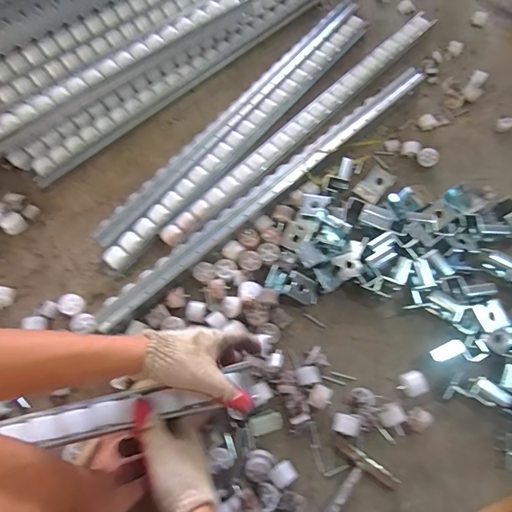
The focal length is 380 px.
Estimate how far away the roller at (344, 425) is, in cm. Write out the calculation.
Edge pixels: (332, 422), (361, 427)
Real size ≈ 4.4 cm
Apparent size = sqrt((361 - 332)^2 + (427 - 422)^2) = 29 px
Depth = focal length * real size / apparent size = 380 * 4.4 / 29 = 57.7 cm
